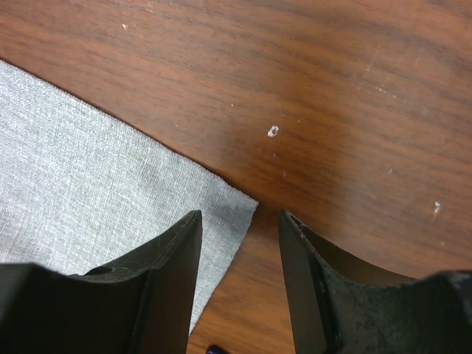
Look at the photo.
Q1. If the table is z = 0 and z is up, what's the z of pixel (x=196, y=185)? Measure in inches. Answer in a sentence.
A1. Measured up from the table, pixel (x=196, y=185) is at 0.0 inches.

